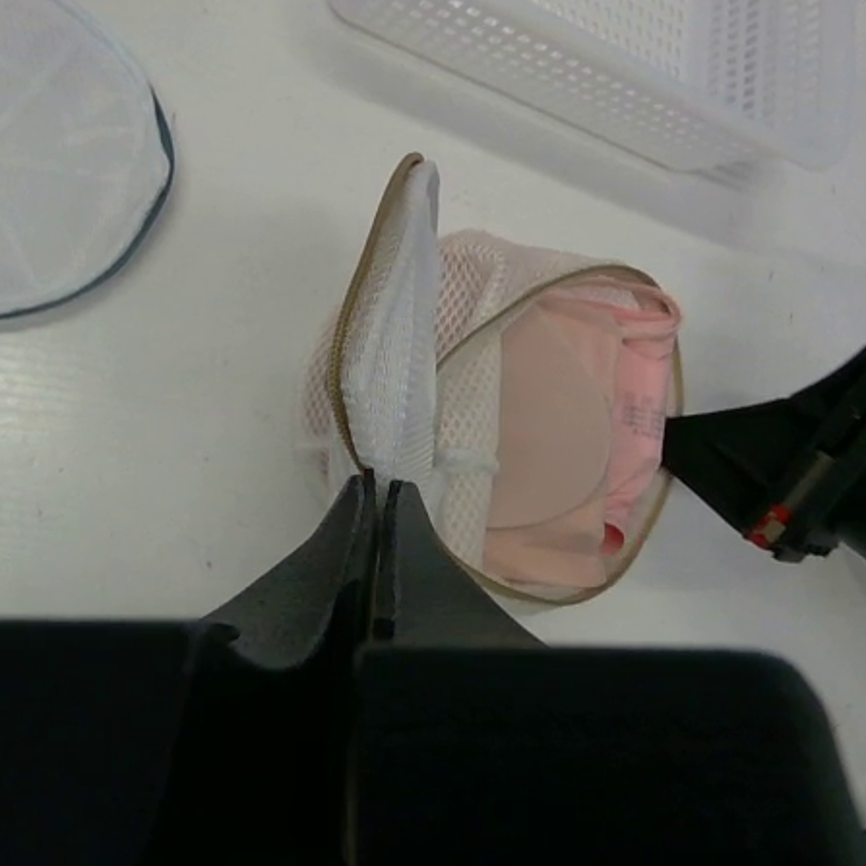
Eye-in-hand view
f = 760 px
the pink garment at column 586, row 363 real-world length (millimetres) = 128
the pink garment at column 586, row 363 z-depth (millimetres) = 336
